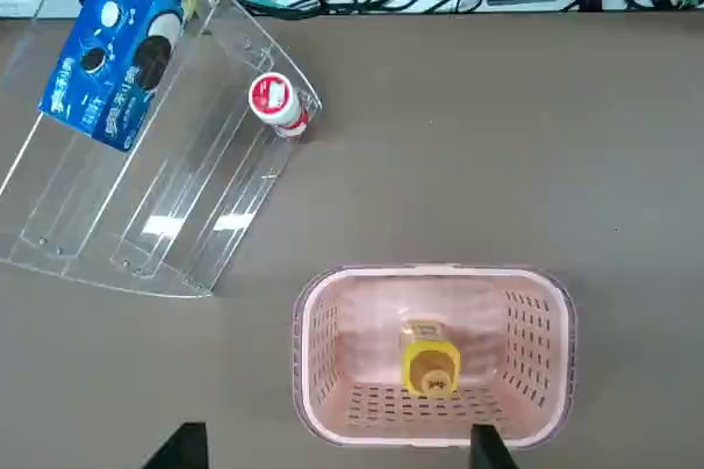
Question: Sideways adjustment for the blue carton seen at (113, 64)? A rough figure will do. Tell me briefly.
Answer: 0.22 meters left, roughly.

Question: What's the distance from my viewpoint to the blue carton? A rough figure will do. Tell me briefly.
Answer: The depth is 0.39 meters.

Question: Looking through the wrist camera, do I go up or down to face the blue carton head-on? Tell me briefly.
Answer: Move up in the image.

